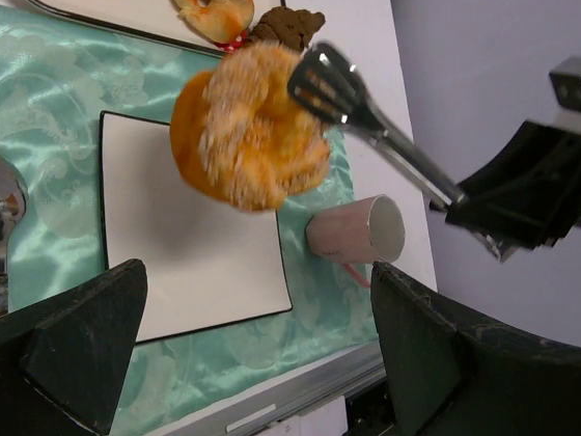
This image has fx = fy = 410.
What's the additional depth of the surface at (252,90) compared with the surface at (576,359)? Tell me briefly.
I'd say 21.2 centimetres.
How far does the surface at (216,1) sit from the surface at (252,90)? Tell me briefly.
They're about 26.7 centimetres apart.
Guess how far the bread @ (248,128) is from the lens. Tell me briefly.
That's 27.7 centimetres.
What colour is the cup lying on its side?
The cup is pale pink.
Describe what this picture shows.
A robot arm with dark tongs is near a golden-orange, bread-like item above a white square board on a table, with a cup lying nearby and a tray of food at the top edge.
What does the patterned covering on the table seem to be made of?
It seems to be made of shiny fabric.
